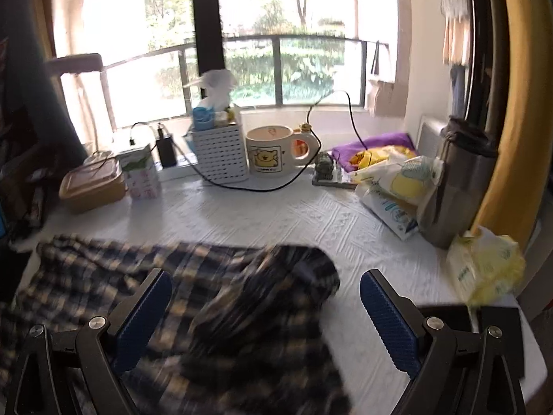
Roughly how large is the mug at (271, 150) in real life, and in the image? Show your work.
True size: about 14.0 cm
Edge pixels: (247, 150), (316, 150)
Apparent size = 316 - 247 = 69 px
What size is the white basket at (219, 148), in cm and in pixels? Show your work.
True size: about 9.4 cm
Edge pixels: (197, 159), (245, 151)
Apparent size = sqrt((245 - 197)^2 + (159 - 151)^2) = 49 px
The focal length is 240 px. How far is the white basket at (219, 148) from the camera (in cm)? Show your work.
Distance from the camera = focal length * true size / apparent size = 240 * 9.4 / 49 = 46.0 cm
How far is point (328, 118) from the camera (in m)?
1.983
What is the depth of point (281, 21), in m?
1.538
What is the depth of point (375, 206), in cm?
34.8
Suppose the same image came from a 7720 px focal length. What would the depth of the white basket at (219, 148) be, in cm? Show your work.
Distance from the camera = focal length * true size / apparent size = 7720 * 9.4 / 49 = 1481.0 cm
